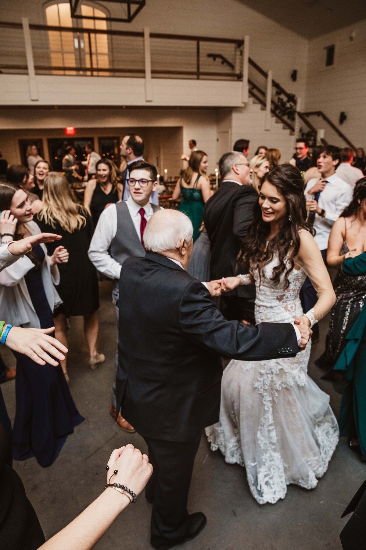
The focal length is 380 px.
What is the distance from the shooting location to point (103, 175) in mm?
4508

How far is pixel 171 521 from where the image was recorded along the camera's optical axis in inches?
71.6

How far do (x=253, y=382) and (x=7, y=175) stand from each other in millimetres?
3116

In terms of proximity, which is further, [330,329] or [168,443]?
[330,329]

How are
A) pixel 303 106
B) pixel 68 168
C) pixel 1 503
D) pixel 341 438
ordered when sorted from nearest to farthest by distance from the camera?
pixel 1 503 < pixel 341 438 < pixel 68 168 < pixel 303 106

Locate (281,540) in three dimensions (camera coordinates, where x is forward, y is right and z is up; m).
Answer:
(1.91, 0.50, -1.34)

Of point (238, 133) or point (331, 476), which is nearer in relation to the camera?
point (331, 476)

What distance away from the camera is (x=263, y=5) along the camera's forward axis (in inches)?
467

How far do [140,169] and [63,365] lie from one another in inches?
71.0

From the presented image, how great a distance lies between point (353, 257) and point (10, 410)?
111 inches

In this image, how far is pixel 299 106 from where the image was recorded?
1234cm

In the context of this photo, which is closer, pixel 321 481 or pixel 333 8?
pixel 321 481

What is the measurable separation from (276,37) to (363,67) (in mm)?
3452

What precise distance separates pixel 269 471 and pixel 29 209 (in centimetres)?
206

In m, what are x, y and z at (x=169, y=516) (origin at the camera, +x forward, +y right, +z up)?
(1.80, -0.06, -1.15)

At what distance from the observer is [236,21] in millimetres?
12156

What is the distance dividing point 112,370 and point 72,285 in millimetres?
875

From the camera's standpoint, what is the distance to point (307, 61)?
518 inches

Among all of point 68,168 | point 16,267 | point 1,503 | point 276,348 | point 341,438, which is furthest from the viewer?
point 68,168

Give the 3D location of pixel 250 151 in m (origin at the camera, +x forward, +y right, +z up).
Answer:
(11.55, 2.07, 3.79)

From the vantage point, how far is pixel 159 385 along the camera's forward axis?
61.9 inches

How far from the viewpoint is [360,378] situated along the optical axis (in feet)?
8.07

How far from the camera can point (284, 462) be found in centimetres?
219
